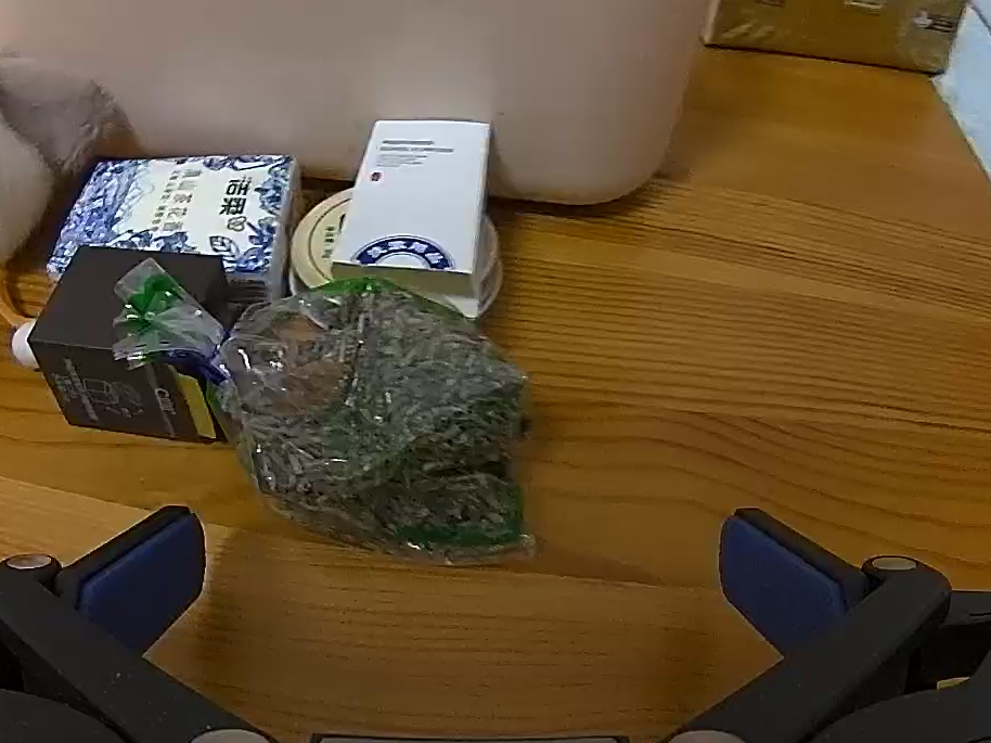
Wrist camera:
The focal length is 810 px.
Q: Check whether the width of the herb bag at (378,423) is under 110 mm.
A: Yes
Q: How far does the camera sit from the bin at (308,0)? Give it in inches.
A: Approximately 7.4 in
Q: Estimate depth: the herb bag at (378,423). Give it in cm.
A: Approximately 15.1 cm
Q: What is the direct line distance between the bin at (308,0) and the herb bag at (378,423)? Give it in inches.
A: Approximately 4.3 in
